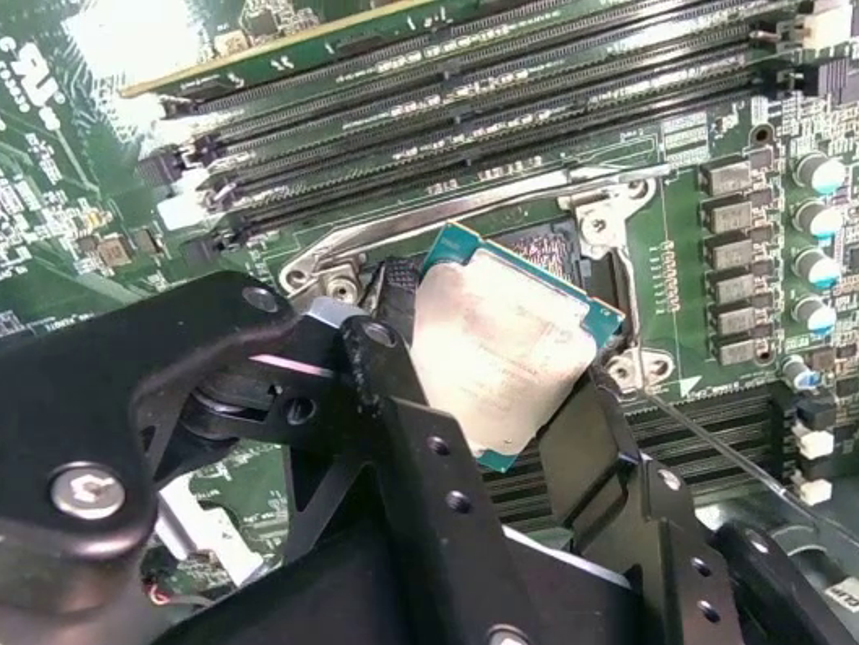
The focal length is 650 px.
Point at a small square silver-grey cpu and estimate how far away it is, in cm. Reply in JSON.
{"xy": [505, 353], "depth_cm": 14.2}
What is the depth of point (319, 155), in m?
0.159
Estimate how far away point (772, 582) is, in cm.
10.4
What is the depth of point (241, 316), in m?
0.097
